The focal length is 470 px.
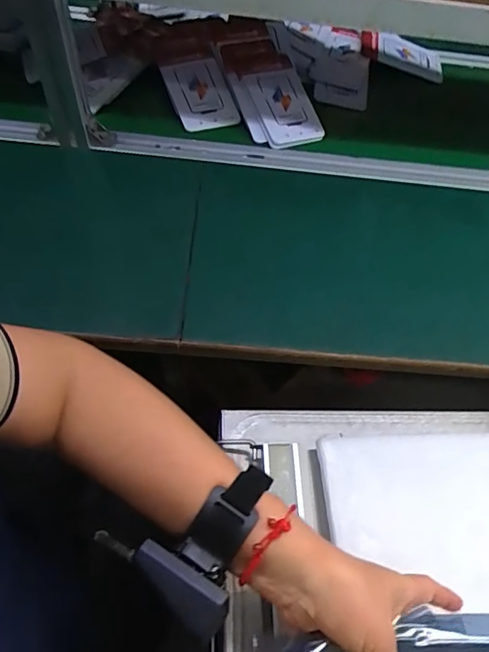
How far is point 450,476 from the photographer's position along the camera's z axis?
443mm

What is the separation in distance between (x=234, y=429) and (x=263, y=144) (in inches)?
16.27

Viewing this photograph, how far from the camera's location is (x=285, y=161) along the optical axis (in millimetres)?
661

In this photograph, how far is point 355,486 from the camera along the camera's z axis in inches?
17.22

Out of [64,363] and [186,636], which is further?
[186,636]

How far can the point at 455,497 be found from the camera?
43.7 cm

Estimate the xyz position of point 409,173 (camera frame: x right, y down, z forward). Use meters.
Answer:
(0.238, -0.220, 0.672)

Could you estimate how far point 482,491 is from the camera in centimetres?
43.9

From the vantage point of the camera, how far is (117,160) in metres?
0.639

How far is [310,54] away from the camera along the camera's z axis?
0.764 metres

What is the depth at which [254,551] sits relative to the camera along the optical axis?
0.987 feet

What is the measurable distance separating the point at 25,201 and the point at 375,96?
583mm

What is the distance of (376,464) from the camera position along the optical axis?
0.446 m

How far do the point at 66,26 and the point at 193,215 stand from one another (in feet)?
0.849

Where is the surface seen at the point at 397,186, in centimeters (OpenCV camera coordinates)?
(21.4, -19.5, 65.1)

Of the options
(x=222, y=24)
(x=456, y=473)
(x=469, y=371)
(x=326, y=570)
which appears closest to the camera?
(x=326, y=570)

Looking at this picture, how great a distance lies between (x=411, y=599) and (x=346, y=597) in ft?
0.225

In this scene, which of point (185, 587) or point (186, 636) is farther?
point (186, 636)

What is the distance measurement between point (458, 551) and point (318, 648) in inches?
6.81

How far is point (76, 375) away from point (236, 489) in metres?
0.137

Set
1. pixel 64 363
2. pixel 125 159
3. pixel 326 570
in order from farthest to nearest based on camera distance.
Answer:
pixel 125 159 → pixel 64 363 → pixel 326 570

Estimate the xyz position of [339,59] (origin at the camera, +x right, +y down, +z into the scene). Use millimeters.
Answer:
(157, -441, 773)

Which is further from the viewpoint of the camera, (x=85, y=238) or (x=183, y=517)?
(x=85, y=238)
